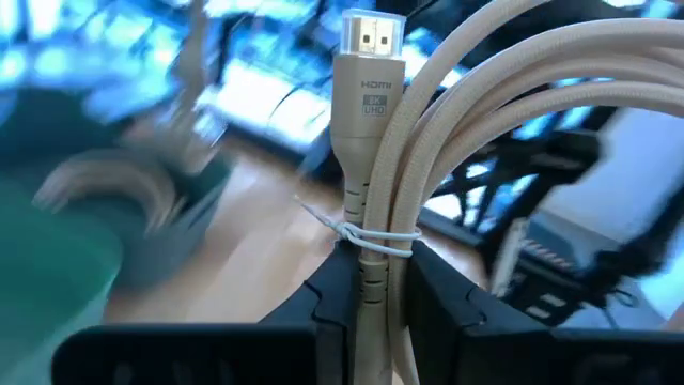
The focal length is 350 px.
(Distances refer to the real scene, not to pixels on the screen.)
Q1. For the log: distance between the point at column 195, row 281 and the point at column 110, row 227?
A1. about 122 millimeters

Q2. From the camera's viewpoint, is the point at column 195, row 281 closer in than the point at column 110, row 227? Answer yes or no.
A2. no

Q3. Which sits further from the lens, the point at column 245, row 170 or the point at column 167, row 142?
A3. the point at column 245, row 170

